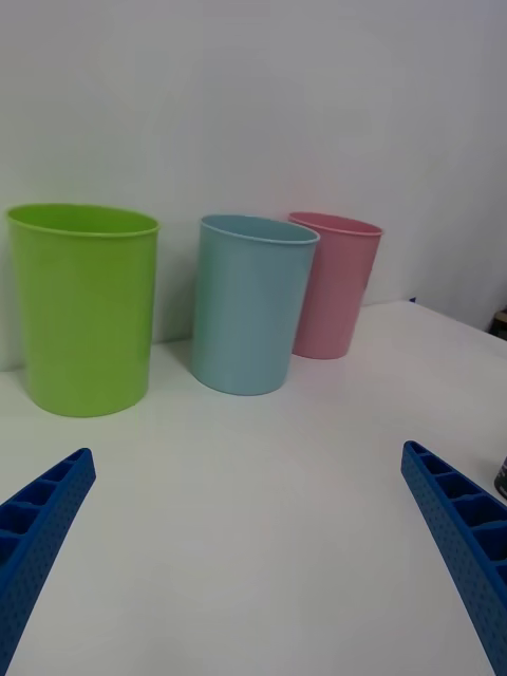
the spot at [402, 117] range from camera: 76.8 centimeters
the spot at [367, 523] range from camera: 39.5 centimeters
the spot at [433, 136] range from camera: 84.2 centimeters
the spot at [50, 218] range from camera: 47.7 centimeters
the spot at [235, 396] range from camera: 55.9 centimeters
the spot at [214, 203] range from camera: 60.8 centimeters
